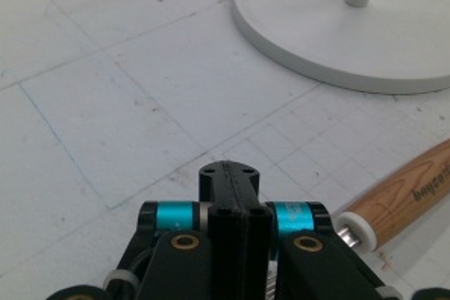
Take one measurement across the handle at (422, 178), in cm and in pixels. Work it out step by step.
Physical span ~ 2.3 cm
Opposite edges: (410, 162), (438, 201)
Span in pixels = sqrt((438 - 410)**2 + (201 - 162)**2) = 48 px
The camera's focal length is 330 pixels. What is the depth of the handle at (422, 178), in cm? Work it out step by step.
Depth = focal length * physical span / span in pixels = 330 * 2.3 / 48 = 15.8 cm
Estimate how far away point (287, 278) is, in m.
0.066
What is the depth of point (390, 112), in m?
0.215
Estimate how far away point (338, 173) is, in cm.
18.5
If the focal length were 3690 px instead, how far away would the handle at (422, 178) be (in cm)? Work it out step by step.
Depth = focal length * physical span / span in pixels = 3690 * 2.3 / 48 = 176.8 cm
